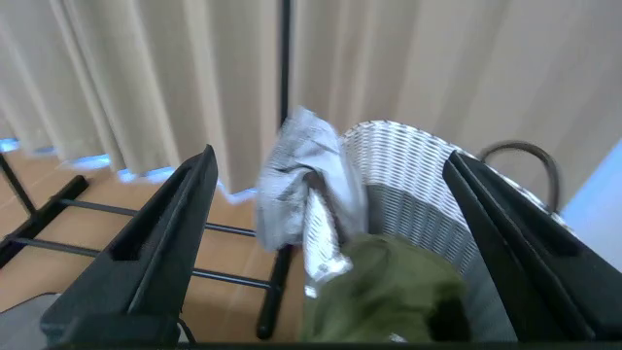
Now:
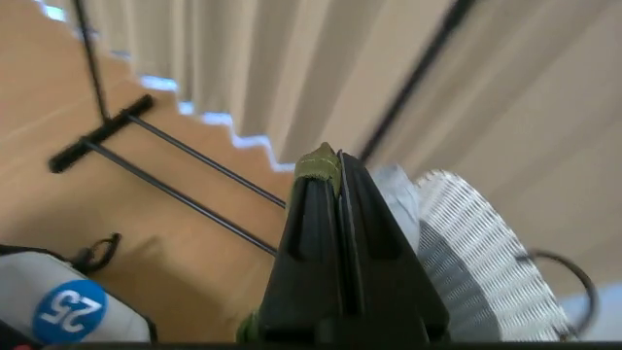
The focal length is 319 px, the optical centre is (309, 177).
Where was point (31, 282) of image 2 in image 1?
out of view
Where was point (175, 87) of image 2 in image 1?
[109, 160]
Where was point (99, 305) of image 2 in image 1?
out of view
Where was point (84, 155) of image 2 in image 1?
[17, 253]
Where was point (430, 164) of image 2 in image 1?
hidden
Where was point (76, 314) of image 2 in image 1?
out of view
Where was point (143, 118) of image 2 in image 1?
[80, 198]
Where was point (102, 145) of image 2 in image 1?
[37, 237]
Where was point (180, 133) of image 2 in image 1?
[123, 200]
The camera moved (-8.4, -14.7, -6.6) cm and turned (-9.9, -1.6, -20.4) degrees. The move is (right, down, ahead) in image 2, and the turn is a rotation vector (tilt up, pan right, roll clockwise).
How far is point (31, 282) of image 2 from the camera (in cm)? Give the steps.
In image 1: out of view, so can't triangulate
Estimated depth: about 50.5 cm
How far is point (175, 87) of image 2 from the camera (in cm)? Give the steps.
In image 1: (109, 160)
Lens distortion: small
With the camera's turn undone = (109, 160) rotated by (9.9, 1.6, 20.4) degrees = (141, 36)
Shift in y = 36 - 87 = -51 px
Pixels from centre = 36 - 177 = -141 px
Depth = (focal length * move down - pixels from centre * move ahead) / shift = (319 * (-14.7) - (-141) * (-6.6)) / (-51) = (-4689.3 - 930.6) / (-51) = -5619.9 / (-51) = 110.2 cm
